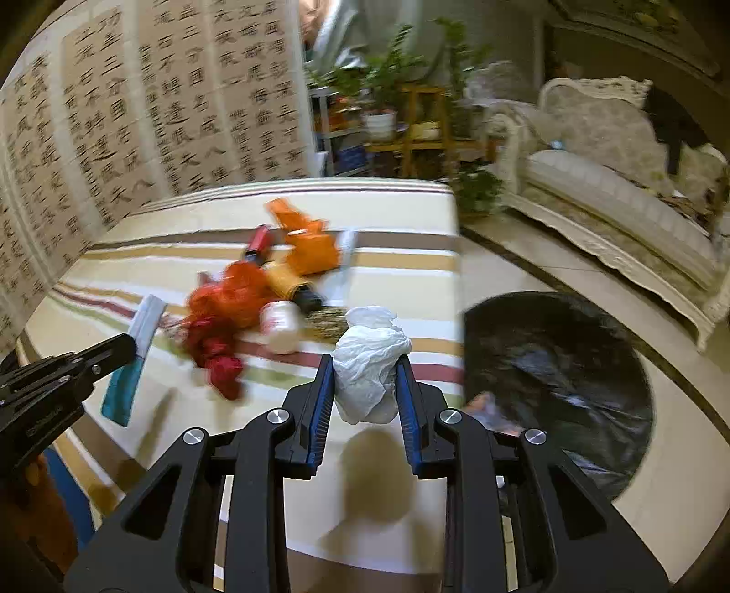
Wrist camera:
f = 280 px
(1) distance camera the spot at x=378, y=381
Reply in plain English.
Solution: The spot at x=378, y=381 has a depth from the camera of 11.4 cm.
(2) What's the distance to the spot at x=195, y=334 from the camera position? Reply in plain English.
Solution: From the look of it, the spot at x=195, y=334 is 17.5 cm from the camera.
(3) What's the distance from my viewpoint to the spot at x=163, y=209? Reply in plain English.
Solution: The spot at x=163, y=209 appears at a camera distance of 47.3 cm.
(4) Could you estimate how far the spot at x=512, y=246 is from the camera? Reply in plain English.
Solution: From the lens, the spot at x=512, y=246 is about 131.7 cm away.
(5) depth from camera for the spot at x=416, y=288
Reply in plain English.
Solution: The spot at x=416, y=288 has a depth from the camera of 22.9 cm.
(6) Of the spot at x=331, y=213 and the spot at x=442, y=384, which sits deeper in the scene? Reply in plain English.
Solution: Of the spot at x=331, y=213 and the spot at x=442, y=384, the more distant from the viewpoint is the spot at x=331, y=213.
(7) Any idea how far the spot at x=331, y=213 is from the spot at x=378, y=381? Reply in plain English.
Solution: Between the spot at x=331, y=213 and the spot at x=378, y=381, the distance is 27.4 cm.
